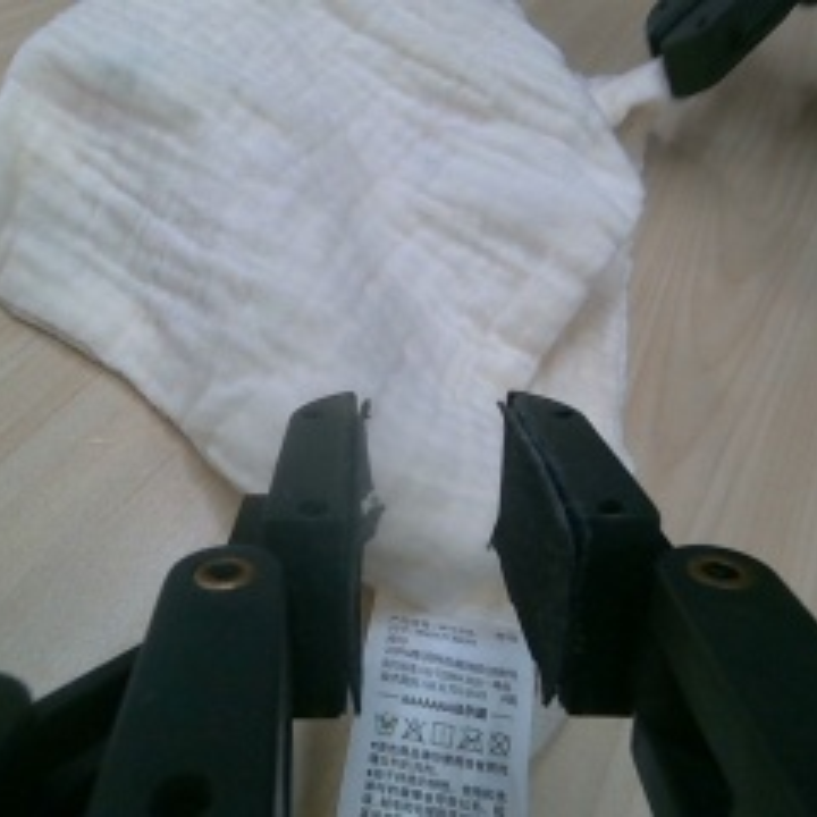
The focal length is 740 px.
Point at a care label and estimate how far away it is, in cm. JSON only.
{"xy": [434, 716], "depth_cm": 13.3}
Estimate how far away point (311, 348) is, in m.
0.153
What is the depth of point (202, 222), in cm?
16.7
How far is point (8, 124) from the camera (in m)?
0.168
